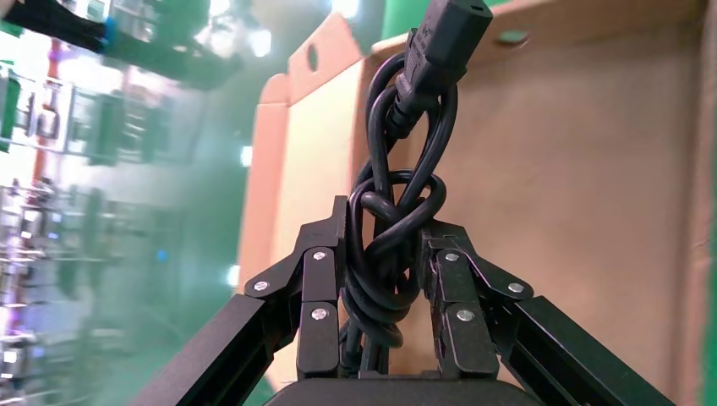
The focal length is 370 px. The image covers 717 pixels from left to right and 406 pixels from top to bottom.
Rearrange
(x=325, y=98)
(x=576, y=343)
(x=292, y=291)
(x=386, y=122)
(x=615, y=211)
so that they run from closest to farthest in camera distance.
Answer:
1. (x=576, y=343)
2. (x=292, y=291)
3. (x=386, y=122)
4. (x=615, y=211)
5. (x=325, y=98)

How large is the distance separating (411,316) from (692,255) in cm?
16.4

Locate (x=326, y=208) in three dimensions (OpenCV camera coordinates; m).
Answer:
(-0.028, 0.001, 0.322)

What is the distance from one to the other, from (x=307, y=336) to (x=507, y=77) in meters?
0.219

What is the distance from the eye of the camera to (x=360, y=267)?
0.145m

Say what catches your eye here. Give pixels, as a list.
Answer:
- power cord (397, 244)

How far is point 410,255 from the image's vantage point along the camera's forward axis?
150mm

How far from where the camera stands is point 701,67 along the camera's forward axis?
0.176 metres

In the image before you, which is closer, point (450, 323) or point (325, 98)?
point (450, 323)

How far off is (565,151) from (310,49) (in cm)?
23.3

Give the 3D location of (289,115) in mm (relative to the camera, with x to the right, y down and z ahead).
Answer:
(-75, -99, 396)

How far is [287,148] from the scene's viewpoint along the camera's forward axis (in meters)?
0.391

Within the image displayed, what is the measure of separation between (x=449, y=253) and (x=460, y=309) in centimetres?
2.7

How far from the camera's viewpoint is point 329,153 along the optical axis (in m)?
0.325

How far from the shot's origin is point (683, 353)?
0.171 m

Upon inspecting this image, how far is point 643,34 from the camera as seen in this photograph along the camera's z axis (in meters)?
0.192

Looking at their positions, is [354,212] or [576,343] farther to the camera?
[354,212]

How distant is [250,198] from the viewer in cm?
42.1
